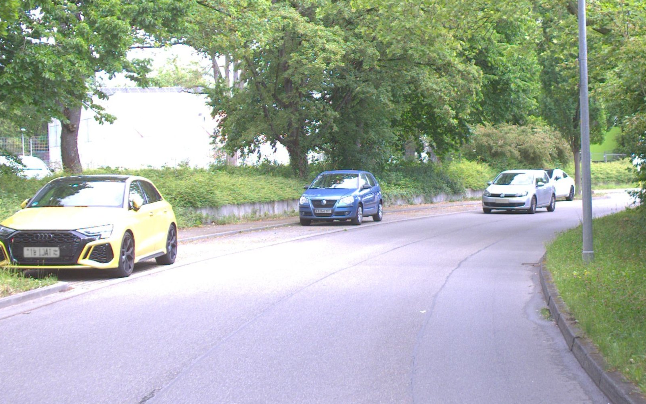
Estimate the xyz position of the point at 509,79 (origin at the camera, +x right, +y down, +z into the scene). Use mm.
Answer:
(7394, -4829, 54355)

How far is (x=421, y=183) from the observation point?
2092 inches

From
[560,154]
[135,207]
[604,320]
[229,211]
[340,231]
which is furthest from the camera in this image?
[560,154]

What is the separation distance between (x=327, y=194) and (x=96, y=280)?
18024 mm

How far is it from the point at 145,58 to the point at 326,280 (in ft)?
46.3

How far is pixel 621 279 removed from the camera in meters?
16.4

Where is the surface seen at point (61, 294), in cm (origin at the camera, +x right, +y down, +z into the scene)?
(-312, 109, 1646)

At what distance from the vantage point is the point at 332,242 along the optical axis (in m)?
29.3

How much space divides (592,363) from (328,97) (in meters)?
38.4

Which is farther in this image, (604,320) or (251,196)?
(251,196)

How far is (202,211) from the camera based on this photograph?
3514 cm

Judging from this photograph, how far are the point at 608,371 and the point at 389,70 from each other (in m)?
35.7

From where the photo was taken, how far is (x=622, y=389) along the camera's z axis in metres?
9.17

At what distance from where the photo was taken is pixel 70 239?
61.0 ft

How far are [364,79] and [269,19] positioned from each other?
10.7 m

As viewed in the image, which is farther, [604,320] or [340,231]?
[340,231]

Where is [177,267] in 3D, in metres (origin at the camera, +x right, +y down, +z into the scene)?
(-2.26, 1.00, 21.32)

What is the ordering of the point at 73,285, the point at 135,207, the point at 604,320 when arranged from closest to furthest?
the point at 604,320, the point at 73,285, the point at 135,207

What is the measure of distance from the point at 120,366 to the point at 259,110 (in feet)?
112

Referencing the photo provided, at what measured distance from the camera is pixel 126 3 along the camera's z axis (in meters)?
27.7

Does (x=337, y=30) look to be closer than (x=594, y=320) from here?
No

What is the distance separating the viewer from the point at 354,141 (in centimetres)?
4809

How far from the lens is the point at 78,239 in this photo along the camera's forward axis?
18.6 meters
